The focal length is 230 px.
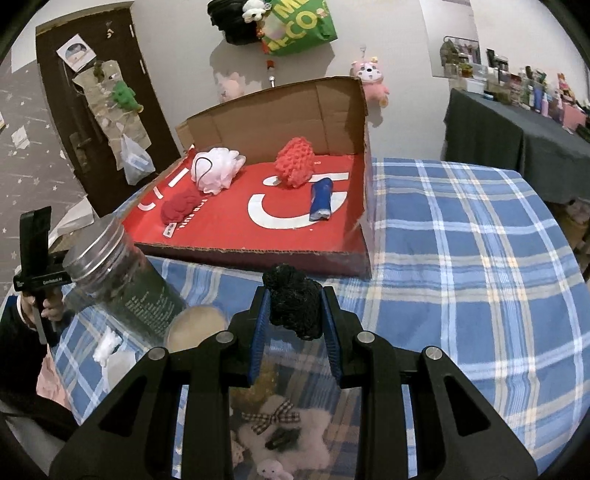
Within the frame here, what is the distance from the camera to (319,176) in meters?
0.34

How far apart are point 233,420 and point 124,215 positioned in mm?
334

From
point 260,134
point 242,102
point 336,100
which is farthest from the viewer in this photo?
point 260,134

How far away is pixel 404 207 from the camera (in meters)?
0.24

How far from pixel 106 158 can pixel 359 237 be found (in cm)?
151.8

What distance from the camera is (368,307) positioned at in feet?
0.55

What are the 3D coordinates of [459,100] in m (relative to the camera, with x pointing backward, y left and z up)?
(-0.668, -0.736, 0.597)

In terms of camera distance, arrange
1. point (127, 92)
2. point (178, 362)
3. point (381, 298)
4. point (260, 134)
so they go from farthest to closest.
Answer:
point (127, 92), point (260, 134), point (381, 298), point (178, 362)

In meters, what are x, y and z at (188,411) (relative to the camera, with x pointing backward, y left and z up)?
(-0.042, 0.028, -0.046)

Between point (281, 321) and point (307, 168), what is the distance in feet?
0.85

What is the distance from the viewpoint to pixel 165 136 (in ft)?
4.58

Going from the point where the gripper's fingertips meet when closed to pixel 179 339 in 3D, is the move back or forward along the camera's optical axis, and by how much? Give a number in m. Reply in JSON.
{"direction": "back", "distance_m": 0.034}

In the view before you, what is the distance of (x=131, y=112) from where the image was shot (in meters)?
1.04

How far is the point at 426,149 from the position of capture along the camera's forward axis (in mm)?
1024

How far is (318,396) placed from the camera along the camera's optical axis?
0.12 m

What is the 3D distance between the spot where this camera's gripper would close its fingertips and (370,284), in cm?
8.3

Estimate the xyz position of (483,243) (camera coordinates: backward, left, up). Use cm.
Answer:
(-17.3, -19.5, -0.8)

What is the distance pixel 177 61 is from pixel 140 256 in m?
1.58

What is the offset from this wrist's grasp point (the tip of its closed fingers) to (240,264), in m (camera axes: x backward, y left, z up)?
(-0.083, 0.051, 0.009)

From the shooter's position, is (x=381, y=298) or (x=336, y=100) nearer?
(x=381, y=298)

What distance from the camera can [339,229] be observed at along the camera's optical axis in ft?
0.78

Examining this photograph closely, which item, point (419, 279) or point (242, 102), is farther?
point (242, 102)

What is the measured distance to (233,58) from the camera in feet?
3.16

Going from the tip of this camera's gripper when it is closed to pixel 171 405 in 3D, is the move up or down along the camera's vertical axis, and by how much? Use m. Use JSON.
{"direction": "down", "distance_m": 0.017}

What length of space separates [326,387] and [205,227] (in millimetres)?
257

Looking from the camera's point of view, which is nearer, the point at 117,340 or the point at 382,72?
the point at 117,340

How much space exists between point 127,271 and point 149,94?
174.3 centimetres
